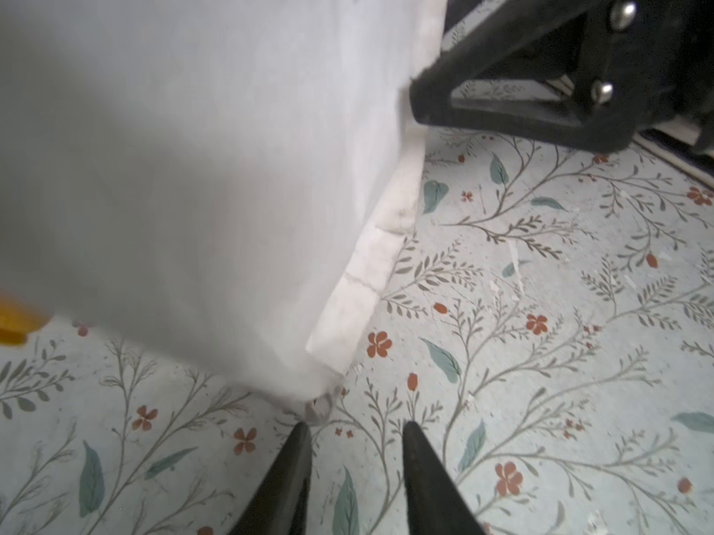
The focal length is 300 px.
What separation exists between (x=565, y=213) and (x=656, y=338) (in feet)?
0.315

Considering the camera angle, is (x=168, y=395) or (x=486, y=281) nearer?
(x=168, y=395)

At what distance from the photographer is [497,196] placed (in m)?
0.241

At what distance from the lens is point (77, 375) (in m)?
0.187

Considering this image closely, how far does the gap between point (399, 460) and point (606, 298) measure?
0.171 m

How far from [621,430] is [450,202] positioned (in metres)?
0.169

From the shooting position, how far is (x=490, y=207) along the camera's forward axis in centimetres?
23.6

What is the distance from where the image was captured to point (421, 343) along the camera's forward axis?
0.194 meters

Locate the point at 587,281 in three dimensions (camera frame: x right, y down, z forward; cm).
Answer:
(16.1, 0.9, 21.0)

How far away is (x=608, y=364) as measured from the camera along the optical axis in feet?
0.614

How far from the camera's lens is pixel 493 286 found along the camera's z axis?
20.9cm

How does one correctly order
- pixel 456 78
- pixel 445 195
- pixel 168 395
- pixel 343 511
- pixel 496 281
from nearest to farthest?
pixel 456 78, pixel 343 511, pixel 168 395, pixel 496 281, pixel 445 195

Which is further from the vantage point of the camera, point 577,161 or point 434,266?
point 577,161

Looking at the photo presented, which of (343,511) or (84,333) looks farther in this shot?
(84,333)

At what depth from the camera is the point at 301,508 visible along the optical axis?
84 millimetres

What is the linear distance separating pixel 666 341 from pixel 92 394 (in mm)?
361

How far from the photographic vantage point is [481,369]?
187 mm

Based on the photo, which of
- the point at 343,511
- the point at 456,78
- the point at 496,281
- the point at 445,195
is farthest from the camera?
the point at 445,195

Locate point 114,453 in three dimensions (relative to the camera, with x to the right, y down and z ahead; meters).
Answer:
(-0.138, 0.099, 0.169)

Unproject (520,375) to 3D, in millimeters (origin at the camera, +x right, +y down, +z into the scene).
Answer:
(100, 62, 185)

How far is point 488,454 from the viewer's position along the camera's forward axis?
16.8 centimetres

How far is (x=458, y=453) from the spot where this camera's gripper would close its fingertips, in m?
0.104

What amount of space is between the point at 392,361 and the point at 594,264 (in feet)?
0.526

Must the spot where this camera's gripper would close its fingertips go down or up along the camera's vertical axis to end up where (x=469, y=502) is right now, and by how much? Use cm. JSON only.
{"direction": "down", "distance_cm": 6.6}

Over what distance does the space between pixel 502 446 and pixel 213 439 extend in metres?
0.164

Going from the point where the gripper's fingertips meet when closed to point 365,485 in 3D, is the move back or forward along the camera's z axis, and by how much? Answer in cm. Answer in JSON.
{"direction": "forward", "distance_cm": 6.7}

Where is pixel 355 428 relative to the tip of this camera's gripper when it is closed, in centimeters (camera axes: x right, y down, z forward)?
(0.0, 3.7, 7.8)
